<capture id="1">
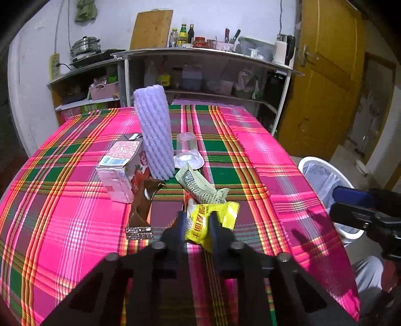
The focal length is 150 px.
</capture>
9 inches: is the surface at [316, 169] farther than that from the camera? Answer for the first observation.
Yep.
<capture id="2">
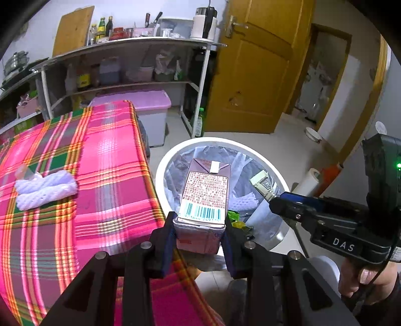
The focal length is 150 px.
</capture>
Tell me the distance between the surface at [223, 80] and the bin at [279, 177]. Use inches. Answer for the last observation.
37.2 inches
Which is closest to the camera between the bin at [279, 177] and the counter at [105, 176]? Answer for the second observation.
The counter is the nearer one.
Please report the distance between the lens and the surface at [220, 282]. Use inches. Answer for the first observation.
The surface at [220, 282] sits about 4.2 inches away.
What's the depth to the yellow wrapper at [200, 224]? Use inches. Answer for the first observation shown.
Somewhere near 4.7 inches.
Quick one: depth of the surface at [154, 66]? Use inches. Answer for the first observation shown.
Somewhere near 35.7 inches.
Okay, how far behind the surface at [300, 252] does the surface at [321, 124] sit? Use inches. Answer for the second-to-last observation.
Roughly 34.0 inches.
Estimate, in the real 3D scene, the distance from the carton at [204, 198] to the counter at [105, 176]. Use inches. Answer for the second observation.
Best guess: 5.7 inches.
